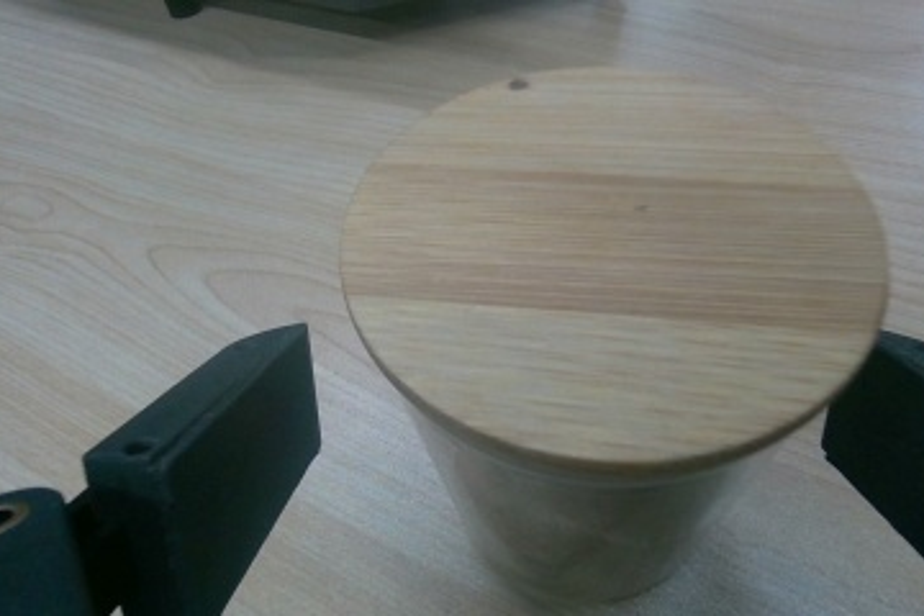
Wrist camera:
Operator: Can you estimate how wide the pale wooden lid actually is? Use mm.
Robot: 62 mm
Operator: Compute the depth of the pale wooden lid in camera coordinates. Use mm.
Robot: 64 mm
